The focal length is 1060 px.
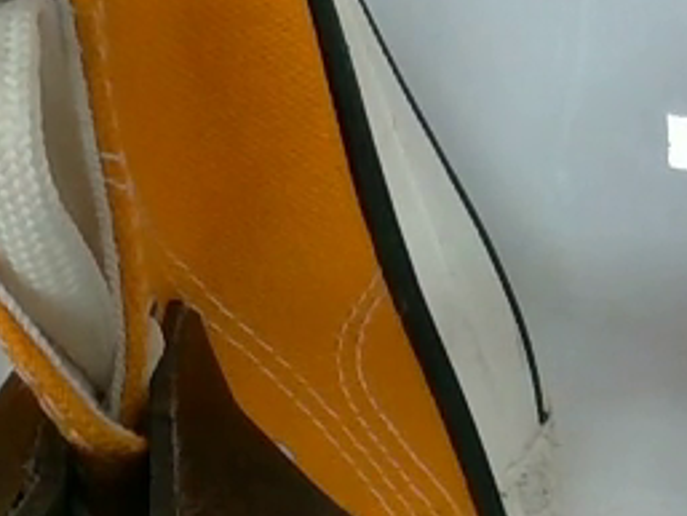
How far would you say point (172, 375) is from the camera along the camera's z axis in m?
0.115

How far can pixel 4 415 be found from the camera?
0.330ft

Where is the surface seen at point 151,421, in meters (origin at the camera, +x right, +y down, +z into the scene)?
(-0.019, 0.016, 0.105)

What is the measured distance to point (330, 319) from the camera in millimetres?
161

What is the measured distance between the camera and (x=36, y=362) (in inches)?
3.91

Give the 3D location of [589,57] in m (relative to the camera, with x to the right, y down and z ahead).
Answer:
(0.041, -0.035, 0.189)

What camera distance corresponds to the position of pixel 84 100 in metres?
0.108

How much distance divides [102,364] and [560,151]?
11.4 cm

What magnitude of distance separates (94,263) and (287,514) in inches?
1.52

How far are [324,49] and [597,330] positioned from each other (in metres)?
0.095

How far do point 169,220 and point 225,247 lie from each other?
1.1 cm

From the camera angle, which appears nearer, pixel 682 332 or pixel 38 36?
pixel 38 36

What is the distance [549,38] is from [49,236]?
4.45 inches

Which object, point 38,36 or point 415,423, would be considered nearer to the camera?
point 38,36

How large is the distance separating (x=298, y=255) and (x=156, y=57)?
3.8 centimetres

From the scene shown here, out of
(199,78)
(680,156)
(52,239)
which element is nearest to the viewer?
(52,239)

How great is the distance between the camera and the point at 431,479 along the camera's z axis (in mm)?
178

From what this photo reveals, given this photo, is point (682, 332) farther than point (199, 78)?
Yes

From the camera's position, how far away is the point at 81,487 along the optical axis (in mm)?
103

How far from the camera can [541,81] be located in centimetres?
19.1

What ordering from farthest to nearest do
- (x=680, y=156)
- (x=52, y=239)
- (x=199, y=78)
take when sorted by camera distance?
(x=680, y=156) > (x=199, y=78) > (x=52, y=239)

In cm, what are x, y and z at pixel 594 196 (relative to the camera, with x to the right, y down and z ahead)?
(4.4, -1.1, 20.1)

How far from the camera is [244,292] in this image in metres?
0.153
